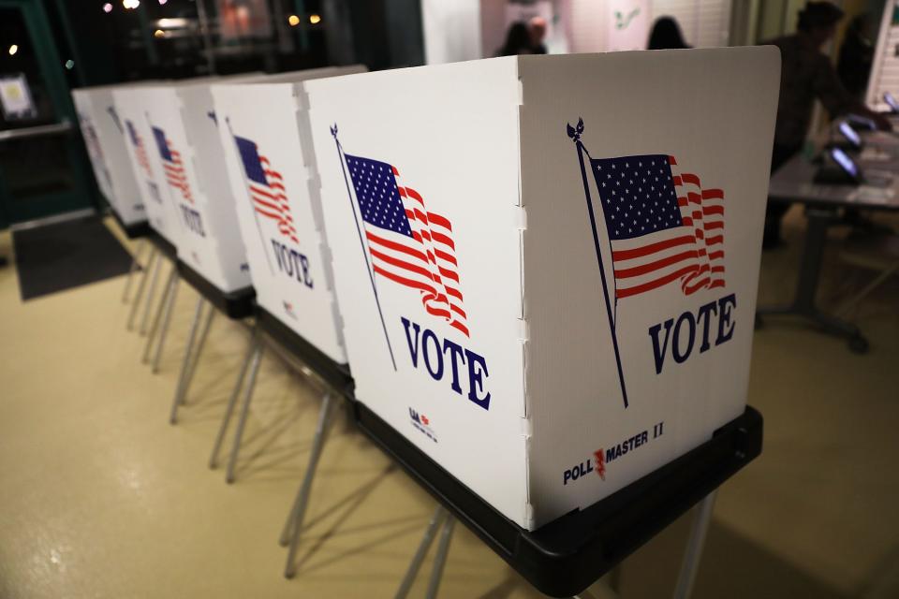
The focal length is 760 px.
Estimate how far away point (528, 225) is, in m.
1.110
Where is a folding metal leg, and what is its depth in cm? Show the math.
Position in the image: (305, 489)
Edge pixels: (285, 576), (330, 394)
Span in the image = √((330 - 285)² + (576 - 394)²) = 187 px
Real span ≈ 50.1 cm
Distance = focal length · real span / span in the image = 760 · 50.1 / 187 = 203.6 cm
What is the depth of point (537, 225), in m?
1.117
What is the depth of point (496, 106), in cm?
109.0
